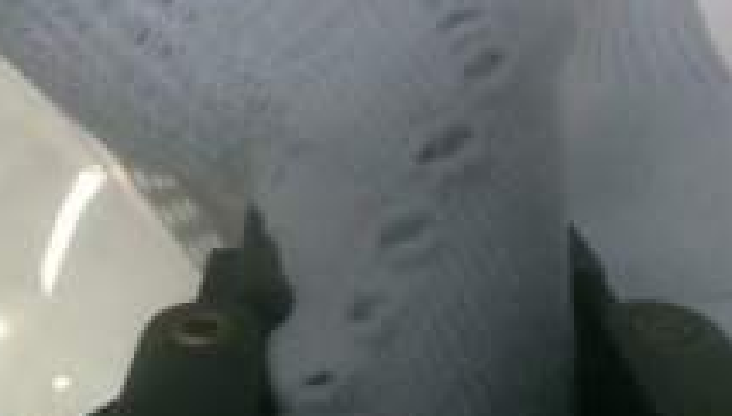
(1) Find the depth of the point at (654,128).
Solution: 113 millimeters
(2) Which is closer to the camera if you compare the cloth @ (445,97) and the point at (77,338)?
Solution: the cloth @ (445,97)
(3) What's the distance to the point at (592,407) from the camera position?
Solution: 77 millimeters
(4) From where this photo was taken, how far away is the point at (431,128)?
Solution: 69 millimeters
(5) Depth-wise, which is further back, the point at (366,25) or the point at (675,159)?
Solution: the point at (675,159)
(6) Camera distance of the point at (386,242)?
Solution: 71 millimeters
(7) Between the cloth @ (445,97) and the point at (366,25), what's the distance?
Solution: 10 millimeters
